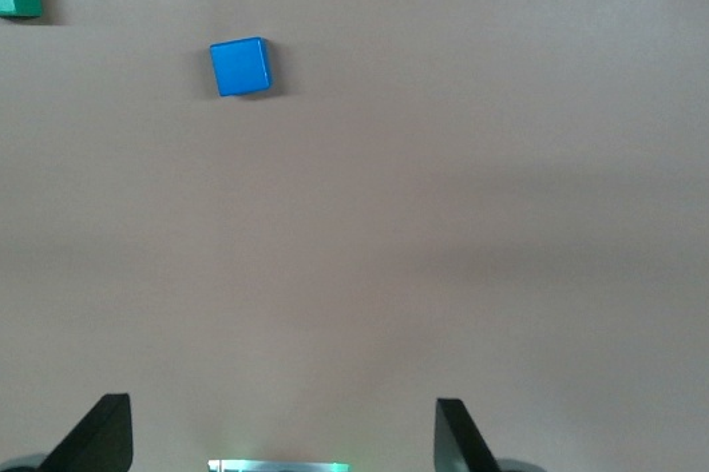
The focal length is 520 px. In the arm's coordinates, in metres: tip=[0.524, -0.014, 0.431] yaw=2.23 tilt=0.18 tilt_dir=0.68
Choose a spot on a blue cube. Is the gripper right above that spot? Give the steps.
Blue cube: pixel (241, 68)
Where the gripper would land: (307, 159)
Error right in the picture ≈ -0.062 m
Error up in the picture ≈ 0.099 m
Picture right, in the arm's axes = (cos(yaw), sin(yaw)) = (cos(2.23), sin(2.23)) = (-0.612, 0.790)
Picture up, in the arm's axes = (-sin(yaw), cos(yaw)) = (-0.790, -0.612)
Move = error right × picture right + error up × picture up = -0.062 × (-0.612, 0.790) + 0.099 × (-0.790, -0.612) = (-0.040, -0.110) m
Target = tip + move = (0.524, -0.014) + (-0.040, -0.110) = (0.484, -0.124) m
Length of the move = √((-0.040)² + (-0.110)²) = 0.117 m
Lined up (within 0.02 m)? 0.117 ≥ 0.02, so no
